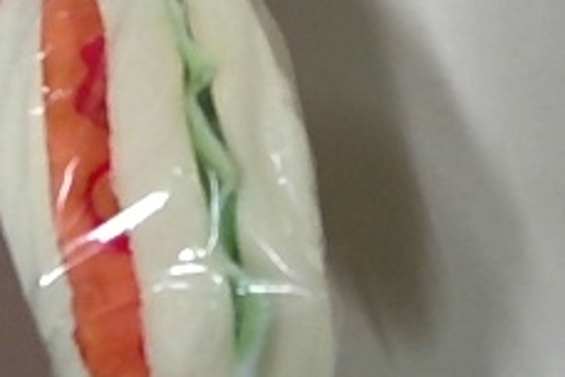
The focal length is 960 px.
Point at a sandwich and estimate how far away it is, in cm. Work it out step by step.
Pixel: (162, 239)
Opposite edges: (36, 319), (326, 280)
Apparent size = sqrt((326 - 36)**2 + (319 - 280)**2) = 293 px
Actual size ~ 3.8 cm
Depth = focal length * actual size / apparent size = 960 * 3.8 / 293 = 12.5 cm
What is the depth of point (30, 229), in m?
0.125
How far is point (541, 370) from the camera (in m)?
0.196
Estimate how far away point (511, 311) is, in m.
0.194
